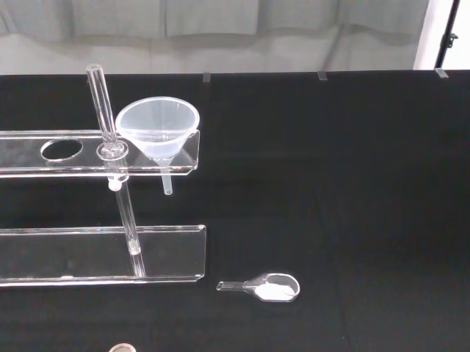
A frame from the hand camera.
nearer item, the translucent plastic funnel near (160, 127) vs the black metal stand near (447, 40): The translucent plastic funnel.
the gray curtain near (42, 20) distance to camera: 1242 mm.
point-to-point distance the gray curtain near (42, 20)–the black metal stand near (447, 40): 1144 mm.
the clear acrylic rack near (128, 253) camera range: 635 mm.
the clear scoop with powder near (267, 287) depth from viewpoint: 585 mm.
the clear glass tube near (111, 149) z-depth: 511 mm.
